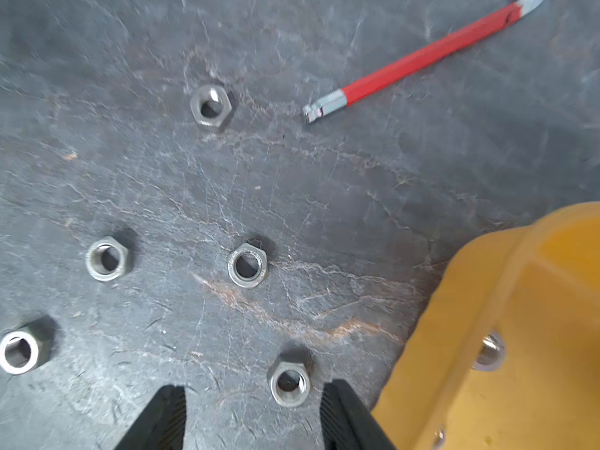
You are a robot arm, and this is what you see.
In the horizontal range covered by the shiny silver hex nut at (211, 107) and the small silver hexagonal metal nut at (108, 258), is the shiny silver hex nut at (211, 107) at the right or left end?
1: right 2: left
1

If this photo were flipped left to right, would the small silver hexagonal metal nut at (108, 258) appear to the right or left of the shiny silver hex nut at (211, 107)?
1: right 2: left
1

